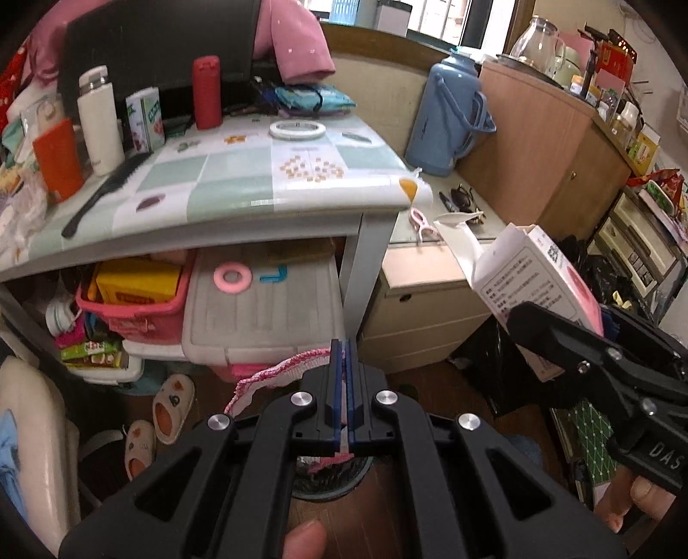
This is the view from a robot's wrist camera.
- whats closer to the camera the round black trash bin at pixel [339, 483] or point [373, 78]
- the round black trash bin at pixel [339, 483]
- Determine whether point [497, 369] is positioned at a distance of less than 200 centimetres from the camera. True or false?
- true
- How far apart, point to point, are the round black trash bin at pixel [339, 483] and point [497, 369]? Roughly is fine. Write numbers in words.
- fifty-five centimetres
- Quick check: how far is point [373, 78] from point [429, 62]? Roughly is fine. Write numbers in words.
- eighteen centimetres
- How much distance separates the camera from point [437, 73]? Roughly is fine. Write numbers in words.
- forty-nine centimetres
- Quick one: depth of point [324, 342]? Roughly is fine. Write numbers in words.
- thirty-nine centimetres
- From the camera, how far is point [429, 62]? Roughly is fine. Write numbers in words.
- fifty-three centimetres
